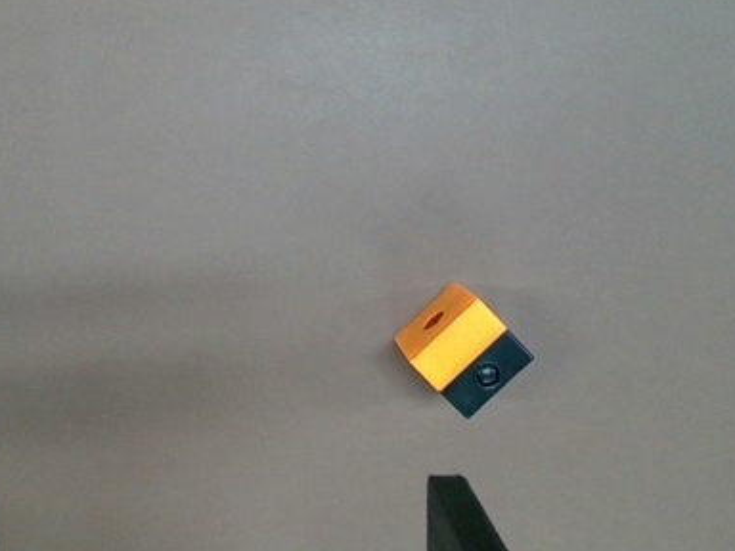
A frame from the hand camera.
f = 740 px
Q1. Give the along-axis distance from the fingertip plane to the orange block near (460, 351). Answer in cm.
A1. Around 38.7 cm

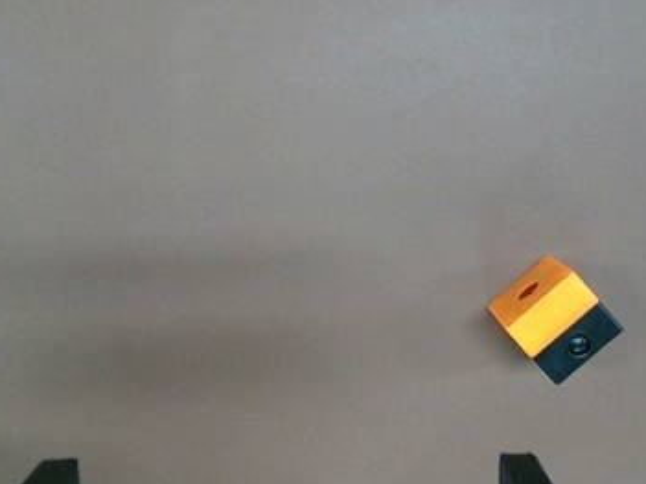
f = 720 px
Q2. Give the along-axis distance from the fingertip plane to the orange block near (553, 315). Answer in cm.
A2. Around 39.4 cm

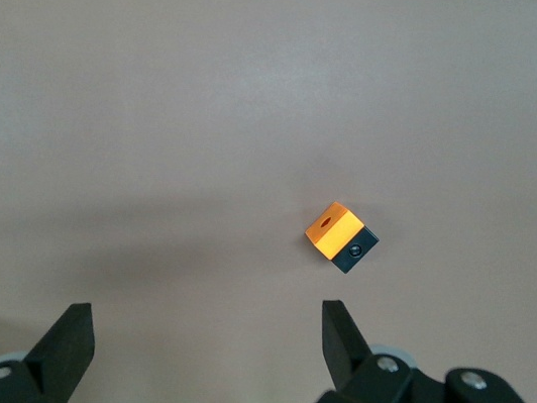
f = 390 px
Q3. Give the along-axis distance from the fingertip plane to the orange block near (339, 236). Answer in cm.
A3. Around 38.7 cm

